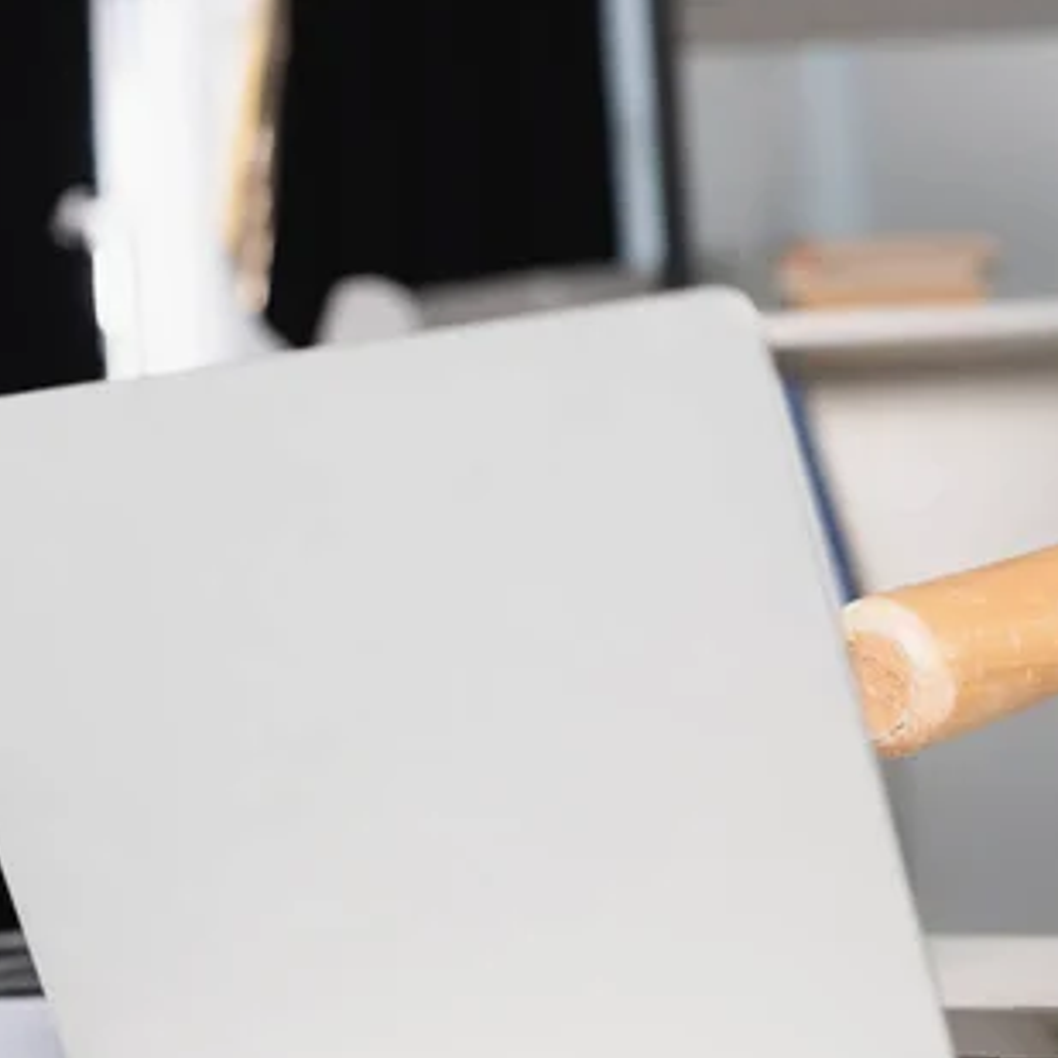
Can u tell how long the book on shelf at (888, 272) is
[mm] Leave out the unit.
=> 240
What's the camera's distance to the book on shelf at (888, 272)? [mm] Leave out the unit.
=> 4869
